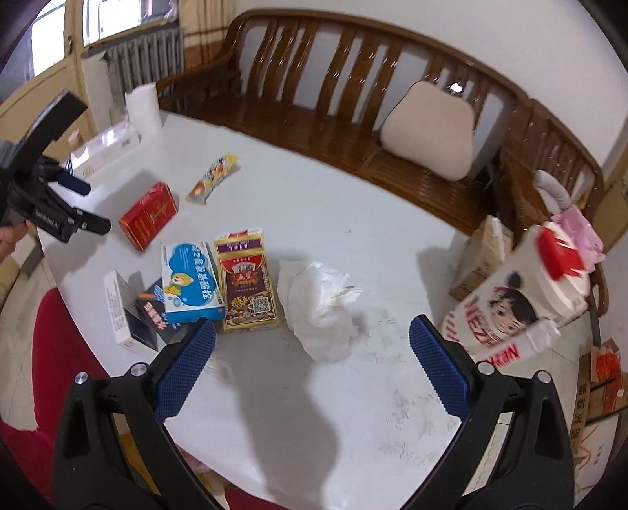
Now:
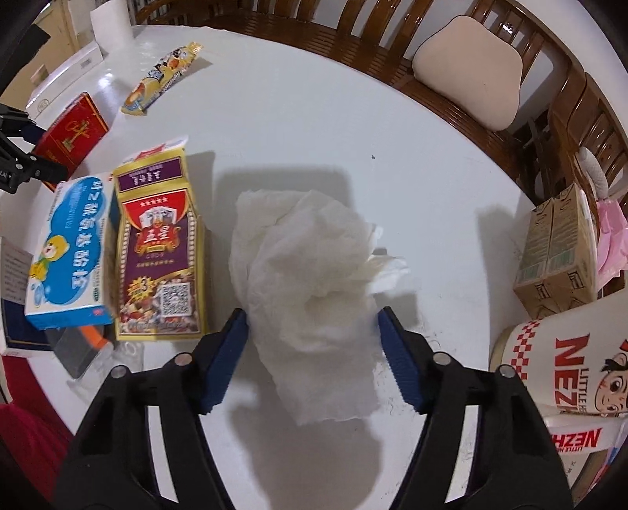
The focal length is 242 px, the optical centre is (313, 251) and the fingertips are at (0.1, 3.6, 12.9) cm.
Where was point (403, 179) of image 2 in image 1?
[367, 242]
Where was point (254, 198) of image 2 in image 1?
[288, 262]
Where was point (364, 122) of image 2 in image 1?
[343, 210]
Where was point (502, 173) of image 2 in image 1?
[439, 223]
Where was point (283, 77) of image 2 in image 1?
[291, 181]
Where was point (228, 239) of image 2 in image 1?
[279, 279]
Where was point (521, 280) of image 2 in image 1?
[452, 286]
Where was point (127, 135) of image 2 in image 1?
[195, 216]
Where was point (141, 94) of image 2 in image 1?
[203, 190]
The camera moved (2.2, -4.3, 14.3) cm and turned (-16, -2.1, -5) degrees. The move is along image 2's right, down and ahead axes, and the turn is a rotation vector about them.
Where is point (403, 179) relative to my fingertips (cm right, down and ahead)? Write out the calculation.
Match in image 1: (367, 242)
Lens distortion: too large to triangulate
Depth by eye: about 17.5 cm
Right of the camera: about 7.0 cm
Down from the camera: about -5.7 cm
From the fingertips = (right, down, depth) - fingertips = (7.0, -5.7, 17.5) - (0.1, 3.6, 12.9) = (6.9, -9.3, 4.6) cm
Would closing now pinch that exact spot? no
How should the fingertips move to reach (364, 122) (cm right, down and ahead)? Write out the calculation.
Match in image 1: (343, 210)
Lens distortion: too large to triangulate
Depth by eye: about 19.1 cm
Right of the camera: about 4.5 cm
Down from the camera: about -11.6 cm
From the fingertips = (right, down, depth) - fingertips = (4.5, -11.6, 19.1) - (0.1, 3.6, 12.9) = (4.4, -15.2, 6.2) cm
Would closing now pinch that exact spot? no
